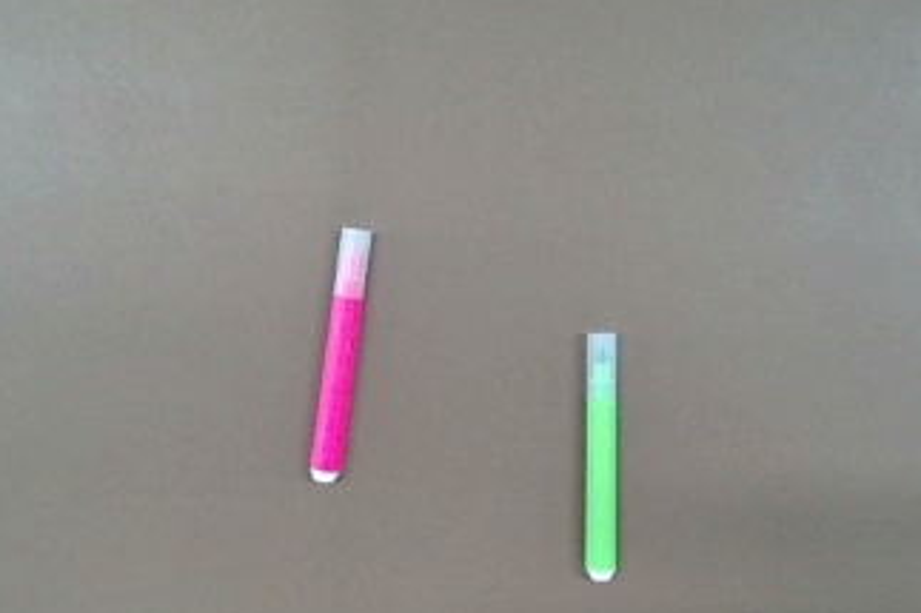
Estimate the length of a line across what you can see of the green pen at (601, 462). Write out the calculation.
True size ≈ 13.2 cm
Edge pixels: (601, 332), (601, 580)
Apparent size = 580 - 332 = 248 px
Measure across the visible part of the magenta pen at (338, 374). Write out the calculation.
True size ≈ 13.3 cm
Edge pixels: (325, 481), (357, 229)
Apparent size = sqrt((357 - 325)^2 + (481 - 229)^2) = 254 px
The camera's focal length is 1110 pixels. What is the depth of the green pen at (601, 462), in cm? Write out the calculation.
Distance = focal length * true size / apparent size = 1110 * 13.2 / 248 = 59.1 cm
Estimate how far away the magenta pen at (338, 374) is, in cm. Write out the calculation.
Distance = focal length * true size / apparent size = 1110 * 13.3 / 254 = 58.1 cm
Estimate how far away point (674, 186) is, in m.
0.570
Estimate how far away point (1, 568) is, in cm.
59.5
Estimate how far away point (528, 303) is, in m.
0.577
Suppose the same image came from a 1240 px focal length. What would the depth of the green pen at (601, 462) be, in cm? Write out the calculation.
Distance = focal length * true size / apparent size = 1240 * 13.2 / 248 = 66.0 cm
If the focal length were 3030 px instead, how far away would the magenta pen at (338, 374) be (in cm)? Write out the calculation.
Distance = focal length * true size / apparent size = 3030 * 13.3 / 254 = 158.7 cm
